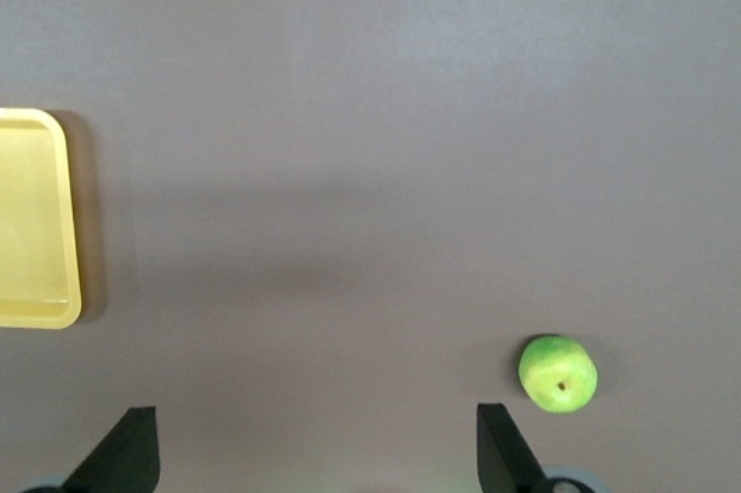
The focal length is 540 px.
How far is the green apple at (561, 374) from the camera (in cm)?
57.4
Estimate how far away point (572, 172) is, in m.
0.602
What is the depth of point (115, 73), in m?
0.615
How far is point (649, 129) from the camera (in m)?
0.585
